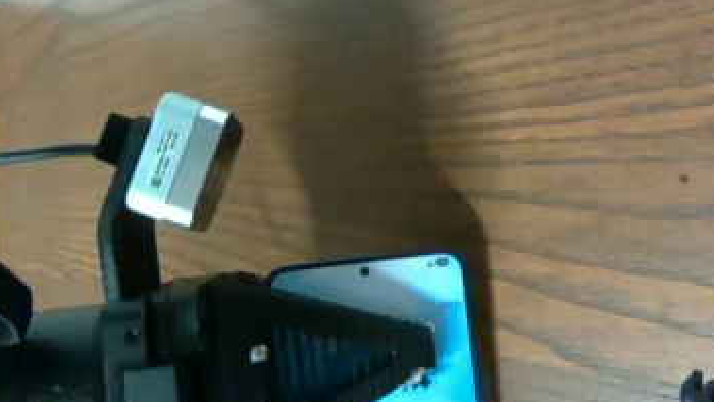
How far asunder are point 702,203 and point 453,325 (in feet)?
0.31

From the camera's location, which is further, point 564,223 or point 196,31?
point 196,31

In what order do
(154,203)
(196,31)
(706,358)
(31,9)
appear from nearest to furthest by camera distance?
1. (706,358)
2. (154,203)
3. (196,31)
4. (31,9)

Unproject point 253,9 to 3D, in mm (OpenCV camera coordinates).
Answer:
(-57, -107, 375)

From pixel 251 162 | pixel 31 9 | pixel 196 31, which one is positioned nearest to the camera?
pixel 251 162

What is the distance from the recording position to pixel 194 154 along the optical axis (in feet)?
0.72

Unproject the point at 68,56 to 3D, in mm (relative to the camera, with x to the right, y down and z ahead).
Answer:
(-271, -136, 627)

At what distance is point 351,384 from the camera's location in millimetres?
225

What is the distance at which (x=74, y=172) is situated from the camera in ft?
2.05

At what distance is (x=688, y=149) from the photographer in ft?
0.63

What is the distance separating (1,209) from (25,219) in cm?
11.8

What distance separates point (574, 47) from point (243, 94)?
21.4 centimetres

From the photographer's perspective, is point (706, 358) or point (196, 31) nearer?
point (706, 358)

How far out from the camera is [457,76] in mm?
259

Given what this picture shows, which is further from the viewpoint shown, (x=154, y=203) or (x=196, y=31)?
(x=196, y=31)

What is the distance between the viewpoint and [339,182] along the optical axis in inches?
12.48

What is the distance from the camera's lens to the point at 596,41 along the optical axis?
0.702 feet

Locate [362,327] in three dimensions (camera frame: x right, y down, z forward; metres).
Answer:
(0.002, 0.044, 0.228)

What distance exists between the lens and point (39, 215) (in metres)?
0.72

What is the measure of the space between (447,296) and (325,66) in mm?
138

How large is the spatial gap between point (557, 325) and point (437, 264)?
0.05m

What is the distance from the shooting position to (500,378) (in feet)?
0.80

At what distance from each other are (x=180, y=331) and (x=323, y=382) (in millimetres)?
52
